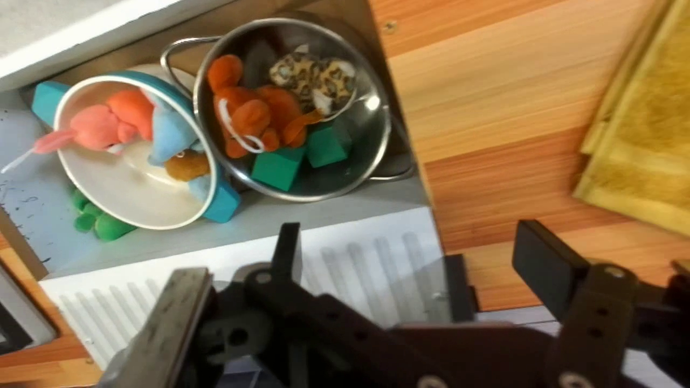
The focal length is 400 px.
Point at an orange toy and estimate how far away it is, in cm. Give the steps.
Position in the image: (262, 119)
Edge pixels: (214, 94), (294, 147)
Size in the image = sqrt((294 - 214)**2 + (147 - 94)**2) = 96 px
Actual size ~ 6.5 cm
Depth = focal length * actual size / size in the image = 400 * 6.5 / 96 = 27.1 cm
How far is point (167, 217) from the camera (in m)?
0.341
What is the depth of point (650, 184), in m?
0.196
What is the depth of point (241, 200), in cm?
34.5
